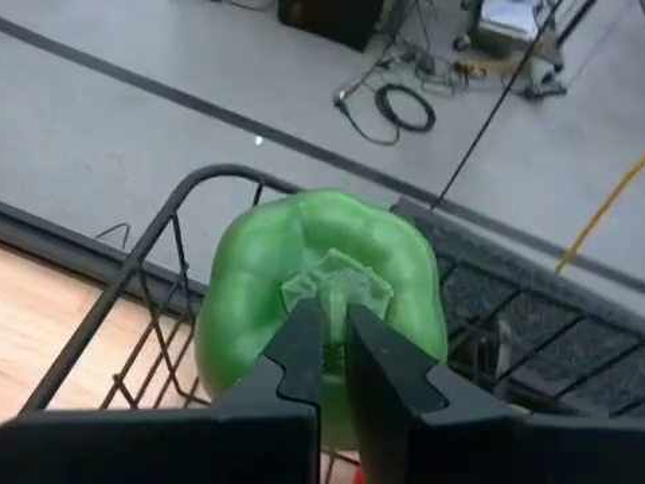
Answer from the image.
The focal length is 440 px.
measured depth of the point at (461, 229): 77 centimetres
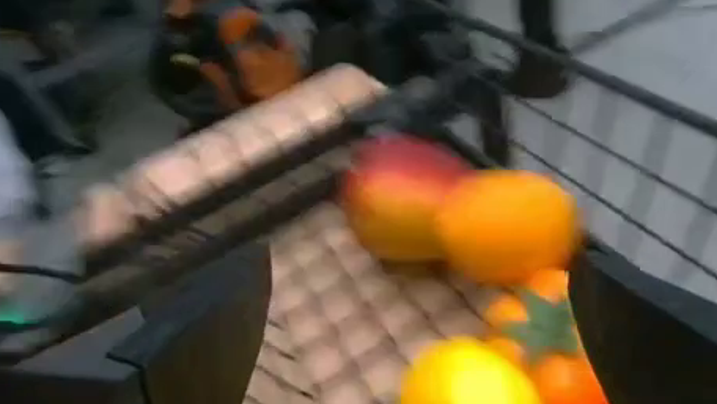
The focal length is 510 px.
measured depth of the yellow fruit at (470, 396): 17 centimetres
